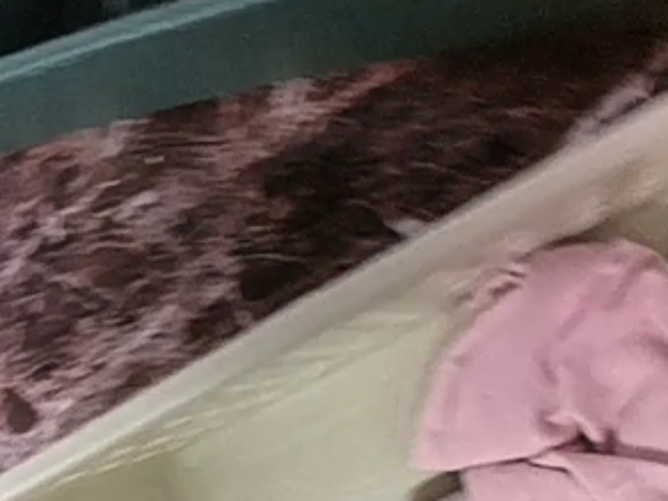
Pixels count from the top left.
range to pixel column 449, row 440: 18.6 cm
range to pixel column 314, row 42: 17.0 cm
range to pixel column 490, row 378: 18.2 cm
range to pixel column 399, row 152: 21.1 cm
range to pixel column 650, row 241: 18.7 cm
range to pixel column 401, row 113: 21.1 cm
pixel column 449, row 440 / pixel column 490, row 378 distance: 1.9 cm
